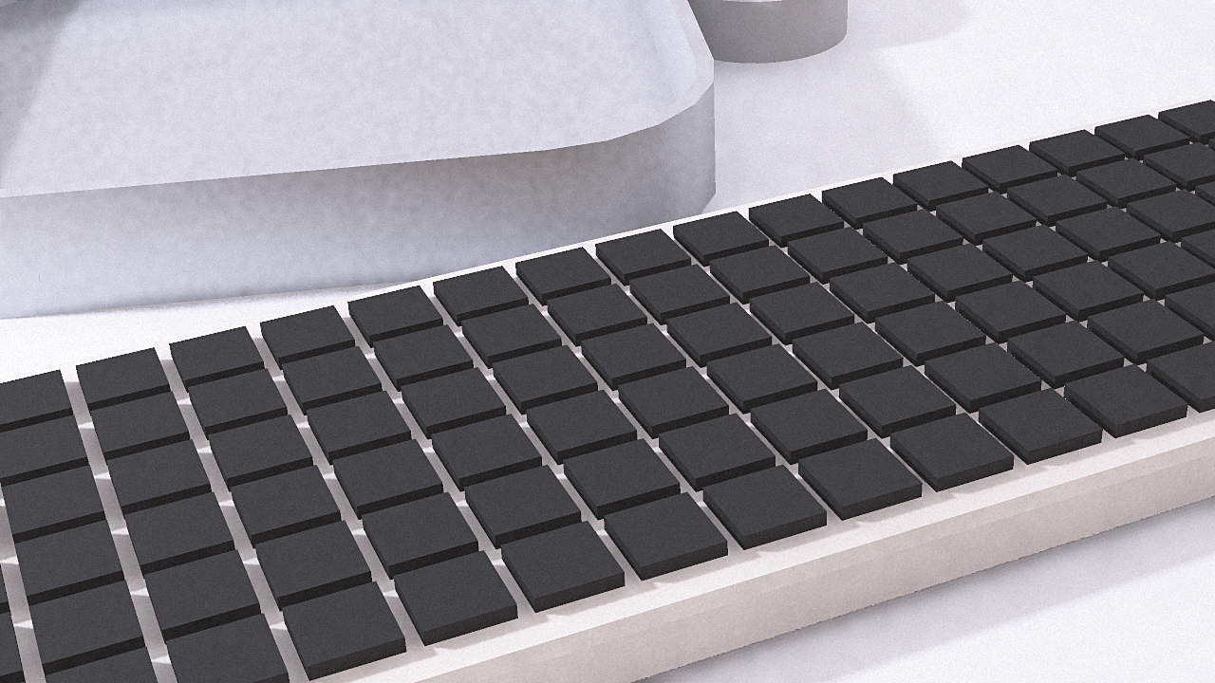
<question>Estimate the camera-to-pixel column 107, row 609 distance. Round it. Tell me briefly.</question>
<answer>It's about 29 centimeters away.</answer>
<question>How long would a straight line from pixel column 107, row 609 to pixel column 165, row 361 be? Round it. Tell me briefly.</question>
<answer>Around 8 centimeters.</answer>
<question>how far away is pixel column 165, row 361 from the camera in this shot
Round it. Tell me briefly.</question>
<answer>About 37 centimeters.</answer>
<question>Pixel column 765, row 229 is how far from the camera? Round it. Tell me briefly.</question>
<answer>That's 40 centimeters.</answer>
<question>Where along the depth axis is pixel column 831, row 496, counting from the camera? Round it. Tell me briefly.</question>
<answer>I'd estimate 31 centimeters.</answer>
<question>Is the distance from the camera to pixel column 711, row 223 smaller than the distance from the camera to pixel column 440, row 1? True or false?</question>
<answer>True</answer>
